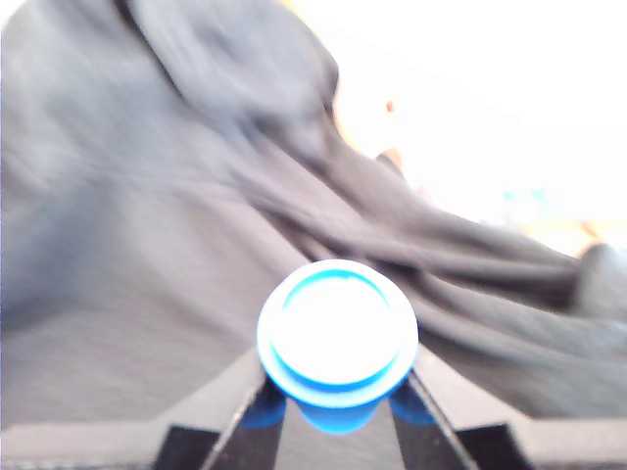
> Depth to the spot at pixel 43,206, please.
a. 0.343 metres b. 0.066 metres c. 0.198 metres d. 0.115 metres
a
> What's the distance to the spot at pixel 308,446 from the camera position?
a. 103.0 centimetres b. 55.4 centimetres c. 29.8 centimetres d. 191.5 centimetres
c
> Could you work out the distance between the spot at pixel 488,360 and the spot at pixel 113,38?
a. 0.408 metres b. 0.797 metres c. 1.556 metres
a
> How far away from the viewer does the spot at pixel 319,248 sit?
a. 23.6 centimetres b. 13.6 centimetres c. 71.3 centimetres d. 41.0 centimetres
d
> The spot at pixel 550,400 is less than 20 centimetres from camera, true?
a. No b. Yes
a
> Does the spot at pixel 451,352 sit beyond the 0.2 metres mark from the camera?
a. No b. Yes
b
